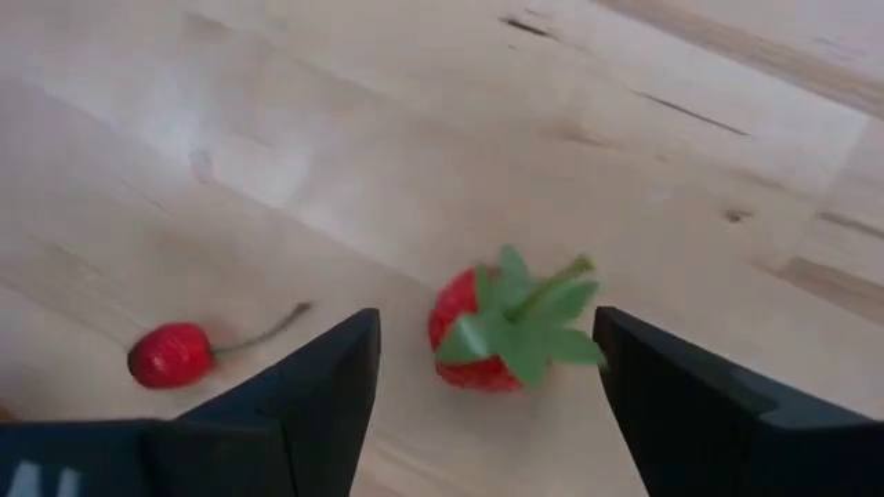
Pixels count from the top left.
<question>Which one is the hand closer to, the stem at (x=283, y=325) or the green leaf cap at (x=482, y=332)? Answer in a sentence.</question>
<answer>If you compare the stem at (x=283, y=325) and the green leaf cap at (x=482, y=332), the one nearest the gripper jaws is the green leaf cap.</answer>
